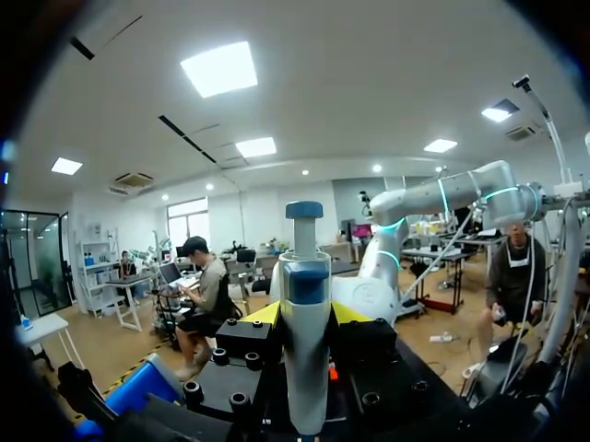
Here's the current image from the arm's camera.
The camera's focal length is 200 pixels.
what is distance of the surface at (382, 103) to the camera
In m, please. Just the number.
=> 1.98
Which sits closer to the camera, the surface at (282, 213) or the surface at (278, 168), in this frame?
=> surface at (278, 168)
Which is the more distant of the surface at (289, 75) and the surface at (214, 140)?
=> surface at (214, 140)
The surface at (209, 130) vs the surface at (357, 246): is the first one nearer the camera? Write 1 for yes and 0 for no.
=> 1
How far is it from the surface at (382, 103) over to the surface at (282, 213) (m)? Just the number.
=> 3.84
